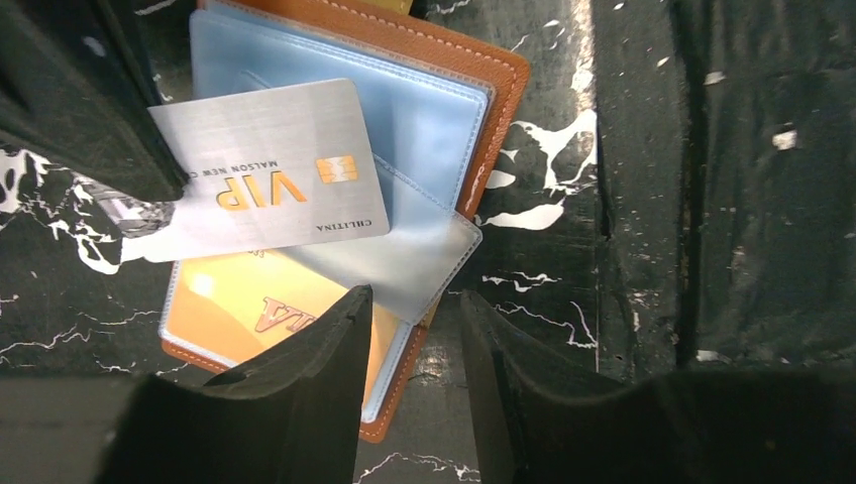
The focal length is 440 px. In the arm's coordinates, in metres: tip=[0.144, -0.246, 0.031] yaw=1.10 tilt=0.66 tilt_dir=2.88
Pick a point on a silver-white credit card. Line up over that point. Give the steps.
Silver-white credit card: pixel (272, 150)
Where the gripper would land: (414, 294)
Gap right in the image ≈ -0.034 m
Gap up in the image ≈ 0.050 m
Image right, in the arm's axes = (cos(yaw), sin(yaw)) = (cos(1.10), sin(1.10)) = (0.454, 0.891)
Image up, in the arm's axes = (-sin(yaw), cos(yaw)) = (-0.891, 0.454)
Move = gap right * image right + gap up * image up = -0.034 * (0.454, 0.891) + 0.050 * (-0.891, 0.454) = (-0.060, -0.008) m
Goal = tip + move = (0.144, -0.246) + (-0.060, -0.008) = (0.084, -0.254) m
Length of the move = sqrt((-0.060)^2 + (-0.008)^2) = 0.061 m
Lined up before the move (within 0.02 m)? 0.061 >= 0.02, so no
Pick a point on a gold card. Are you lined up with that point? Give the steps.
Gold card: pixel (244, 297)
Where the gripper would land: (414, 294)
Gap right in the image ≈ -0.063 m
Gap up in the image ≈ -0.004 m
Image right, in the arm's axes = (cos(yaw), sin(yaw)) = (cos(1.10), sin(1.10)) = (0.454, 0.891)
Image up, in the arm's axes = (-sin(yaw), cos(yaw)) = (-0.891, 0.454)
Move = gap right * image right + gap up * image up = -0.063 * (0.454, 0.891) + (-0.004) * (-0.891, 0.454) = (-0.025, -0.058) m
Goal = tip + move = (0.144, -0.246) + (-0.025, -0.058) = (0.119, -0.304) m
Length of the move = sqrt((-0.025)^2 + (-0.058)^2) = 0.063 m
Lined up (within 0.02 m)? 0.063 >= 0.02, so no
